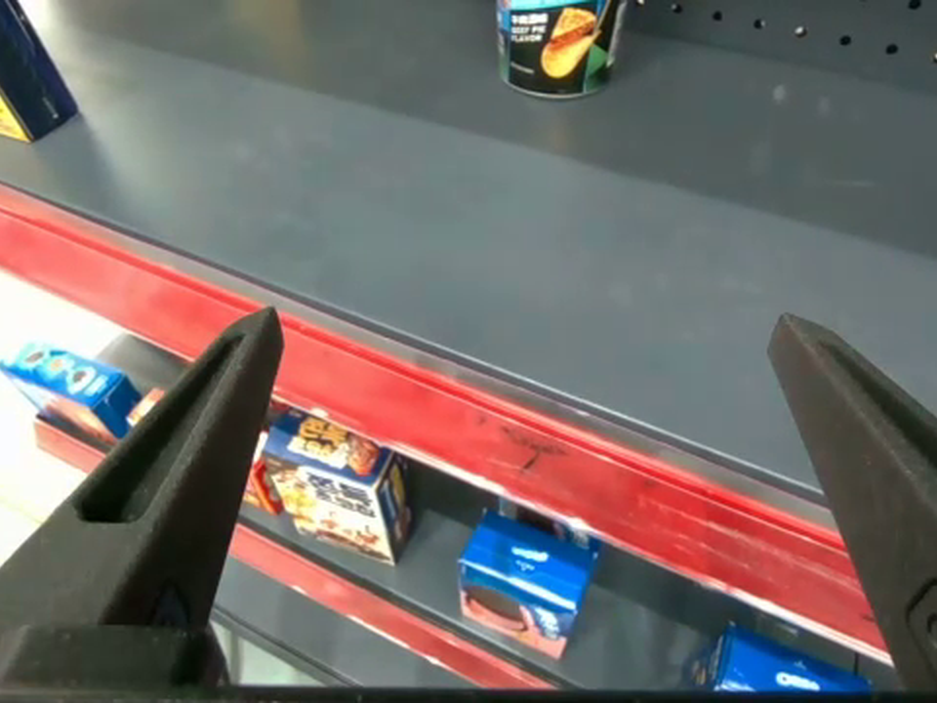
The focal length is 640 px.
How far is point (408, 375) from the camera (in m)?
0.286
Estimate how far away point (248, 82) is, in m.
0.395
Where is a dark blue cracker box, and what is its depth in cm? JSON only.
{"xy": [82, 391], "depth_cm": 61.9}
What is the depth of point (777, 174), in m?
0.354
